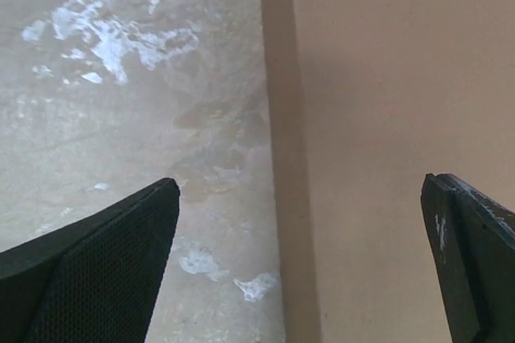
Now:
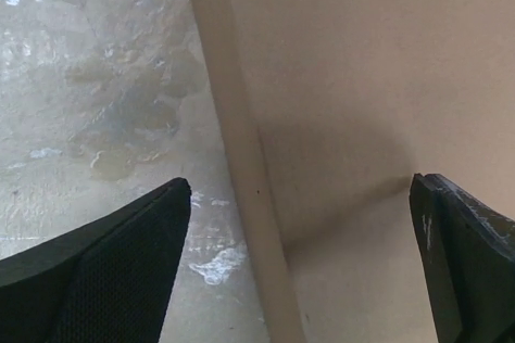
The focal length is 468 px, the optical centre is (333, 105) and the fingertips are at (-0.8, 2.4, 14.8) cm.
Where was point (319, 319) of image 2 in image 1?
[338, 318]
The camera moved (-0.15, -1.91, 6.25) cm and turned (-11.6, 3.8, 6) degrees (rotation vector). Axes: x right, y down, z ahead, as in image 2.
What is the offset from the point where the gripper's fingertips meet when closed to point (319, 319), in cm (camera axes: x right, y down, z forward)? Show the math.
In image 1: (338, 318)
Lens distortion: small
Corrected for the turn = (338, 318) rotated by (11.6, -3.8, -6) degrees = (324, 212)
Shift in y = 212 − 319 = -107 px
Pixels from centre = 212 − 105 = 107 px
Depth = (focal length × move down − pixels from centre × move ahead) / shift = (468 × (-1.91) − 107 × 6.25) / (-107) = (-893.88 − 668.75) / (-107) = -1562.63 / (-107) = 14.6 cm
Right of the camera = (x − centre x) × depth / focal length = (319 − 333) × 14.6 / 468 = -0.4 cm
Down from the camera = (y − centre y) × depth / focal length = (319 − 105) × 14.6 / 468 = 6.7 cm
Offset = (right, down, depth) − fingertips = (-0.4, 6.7, 14.6) − (-0.8, 2.4, 14.8) = (0.4, 4.3, -0.2) cm
Is that point where the fingertips would close? no
